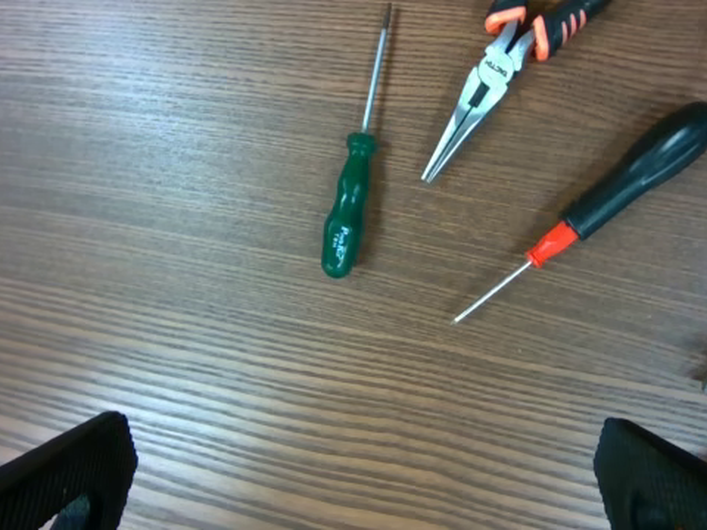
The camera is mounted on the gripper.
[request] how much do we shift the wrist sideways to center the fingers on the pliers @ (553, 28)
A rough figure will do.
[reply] right by 8 cm
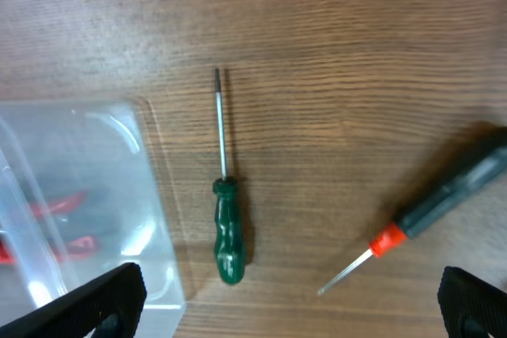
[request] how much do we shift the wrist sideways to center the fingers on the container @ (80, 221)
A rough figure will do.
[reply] left by 16 cm
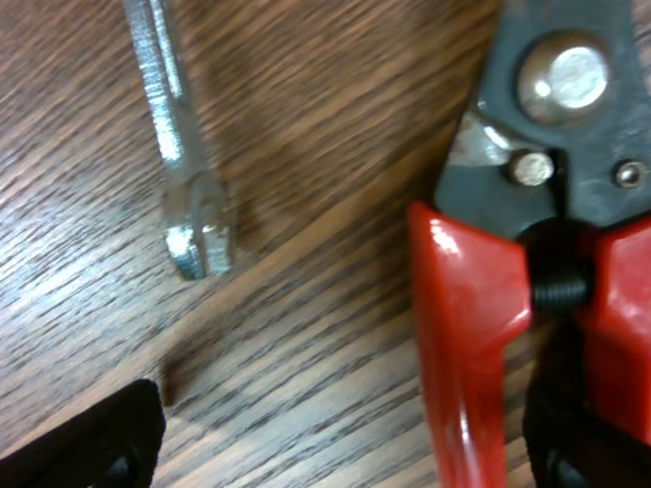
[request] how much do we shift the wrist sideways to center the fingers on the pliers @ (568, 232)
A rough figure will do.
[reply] right by 4 cm
